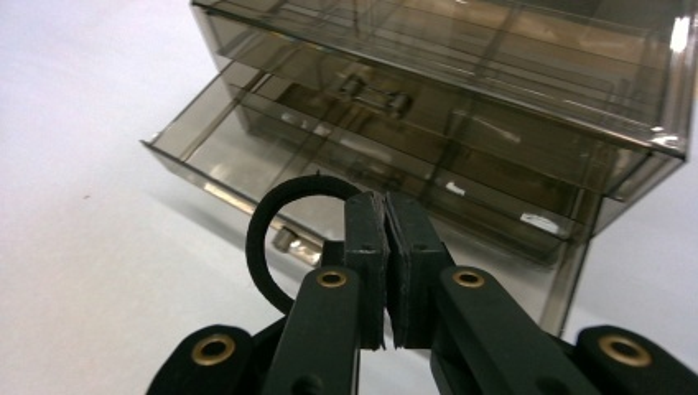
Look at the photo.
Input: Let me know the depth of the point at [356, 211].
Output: 3.6 inches
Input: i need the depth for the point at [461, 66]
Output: 6.3 inches
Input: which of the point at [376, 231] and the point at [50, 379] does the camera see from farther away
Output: The point at [50, 379]
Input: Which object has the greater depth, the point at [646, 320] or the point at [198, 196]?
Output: The point at [198, 196]
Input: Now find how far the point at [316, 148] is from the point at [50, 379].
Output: 8.0 inches
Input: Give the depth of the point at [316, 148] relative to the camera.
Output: 10.2 inches
